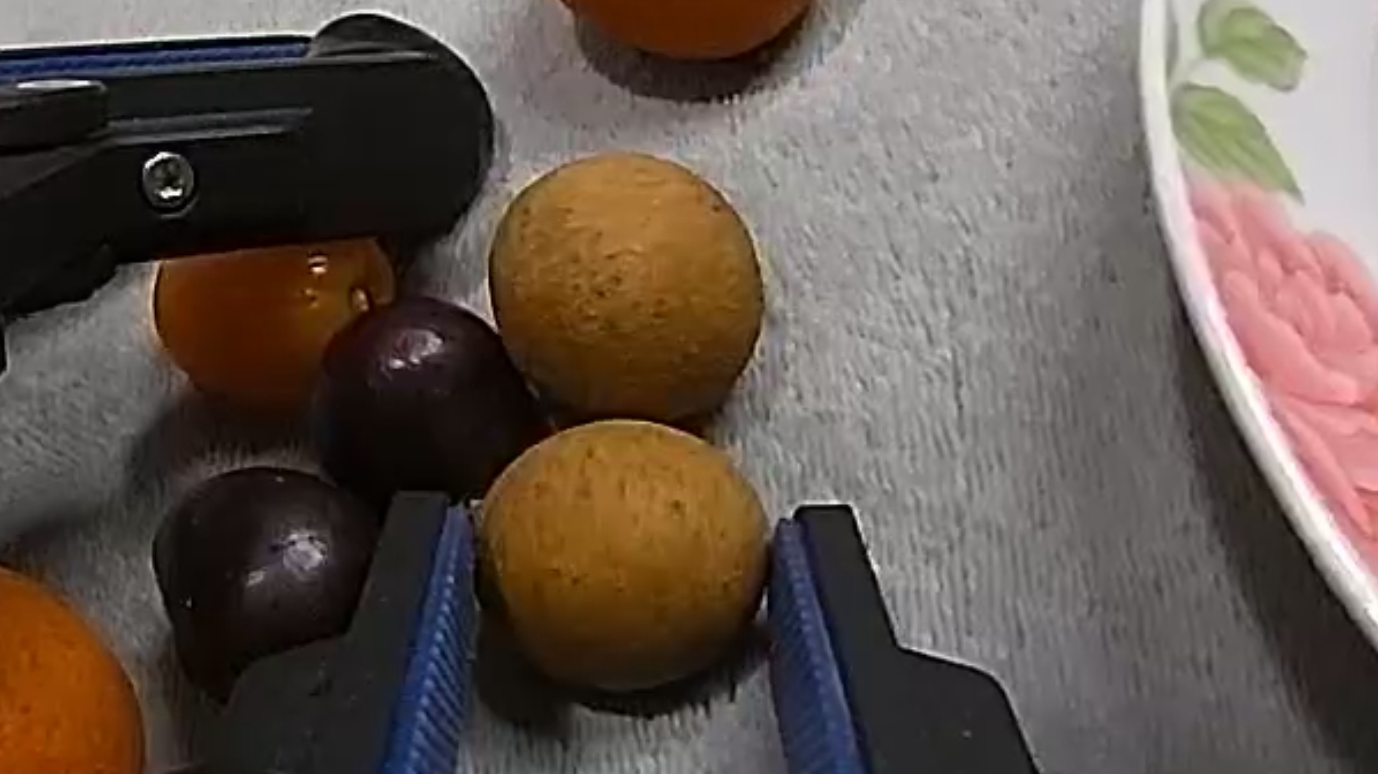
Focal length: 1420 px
> With the gripper camera view in mind, would the brown fruit located at 621,554 be narrower than 4cm?
Yes
> What displacement of the brown fruit located at 621,554, in camera-frame left/right, up/down and forward/back, would make it coincide with the plate located at 1197,24? Roughly is fine.
Right by 5cm, up by 5cm, forward by 1cm
